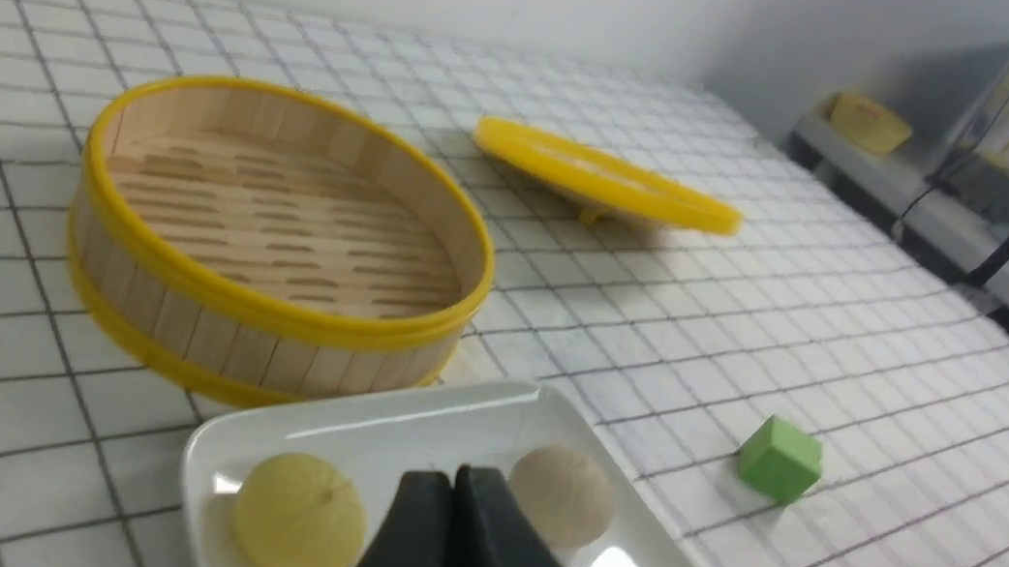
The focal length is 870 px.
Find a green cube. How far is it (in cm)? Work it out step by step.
Pixel: (779, 455)
Edges: (762, 492), (800, 430)
Apparent size = sqrt((800 - 762)**2 + (492 - 430)**2) = 73 px
Actual size ~ 4.3 cm
Depth = focal length * actual size / apparent size = 870 * 4.3 / 73 = 51.2 cm
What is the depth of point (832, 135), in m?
1.316
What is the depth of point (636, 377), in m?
0.572
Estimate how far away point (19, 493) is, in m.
0.343
